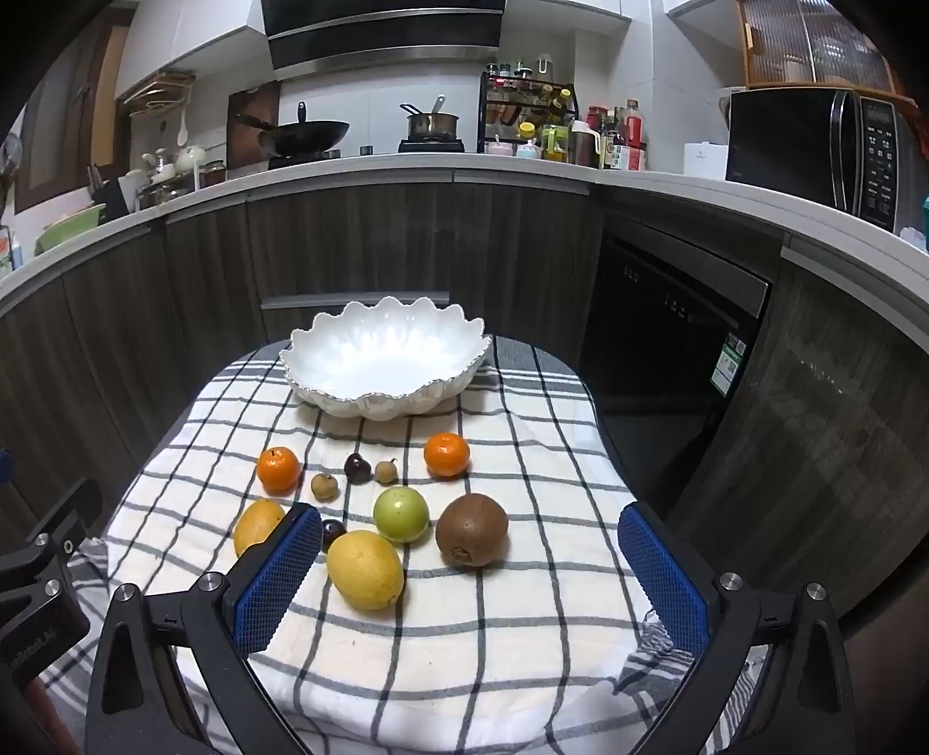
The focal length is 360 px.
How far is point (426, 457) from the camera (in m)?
0.357
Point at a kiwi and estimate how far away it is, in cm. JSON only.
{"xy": [472, 529], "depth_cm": 25.8}
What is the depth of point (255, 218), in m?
0.793
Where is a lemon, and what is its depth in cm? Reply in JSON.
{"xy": [364, 570], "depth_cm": 21.9}
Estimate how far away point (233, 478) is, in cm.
33.0
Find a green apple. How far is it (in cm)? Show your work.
Pixel: (401, 514)
Edge pixels: (380, 493), (423, 536)
Apparent size = √((423 − 380)² + (536 − 493)²) = 61 px
Real size ≈ 5.1 cm
Distance from the camera = focal length × real size / apparent size = 360 × 5.1 / 61 = 30.1 cm
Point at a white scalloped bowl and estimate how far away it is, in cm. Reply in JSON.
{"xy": [385, 359], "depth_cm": 55.2}
